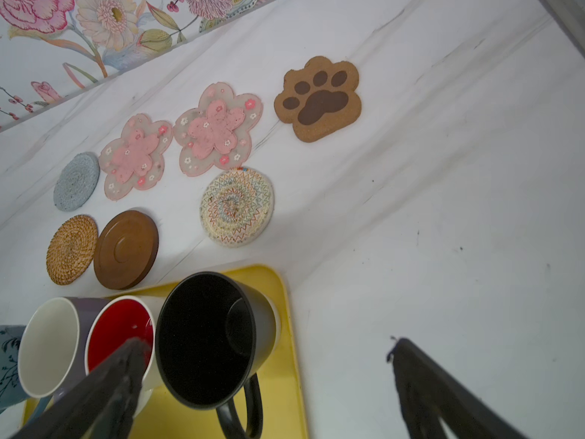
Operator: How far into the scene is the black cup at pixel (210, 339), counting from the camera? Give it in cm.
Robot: The estimated depth of the black cup at pixel (210, 339) from the camera is 25.1cm.
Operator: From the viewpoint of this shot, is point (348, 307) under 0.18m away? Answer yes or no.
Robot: No.
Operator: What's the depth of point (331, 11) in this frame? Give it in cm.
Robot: From where the picture was taken, point (331, 11) is about 38.8cm away.
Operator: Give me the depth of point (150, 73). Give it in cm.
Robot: Along the camera's viewing axis, point (150, 73) is 45.8cm out.
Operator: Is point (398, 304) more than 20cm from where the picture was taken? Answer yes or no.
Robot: Yes.
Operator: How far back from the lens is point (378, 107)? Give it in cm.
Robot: The distance from the camera to point (378, 107) is 32.4cm.
